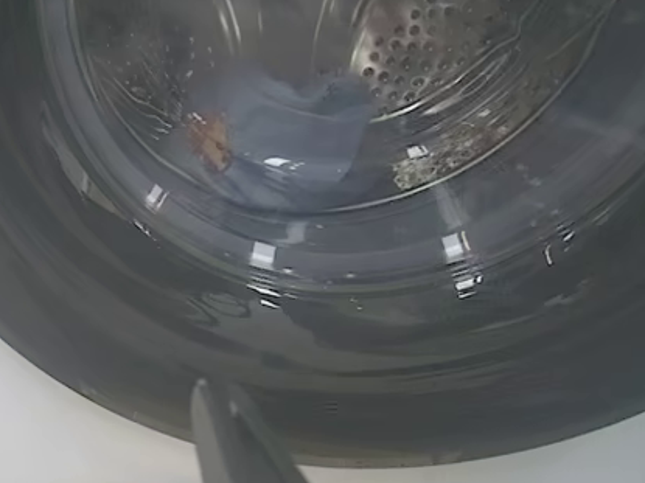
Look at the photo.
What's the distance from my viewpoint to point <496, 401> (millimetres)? 410 millimeters
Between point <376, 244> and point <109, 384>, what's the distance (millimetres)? 162 millimeters
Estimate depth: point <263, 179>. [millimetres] 445 millimeters
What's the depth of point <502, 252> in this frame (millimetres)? 422 millimeters
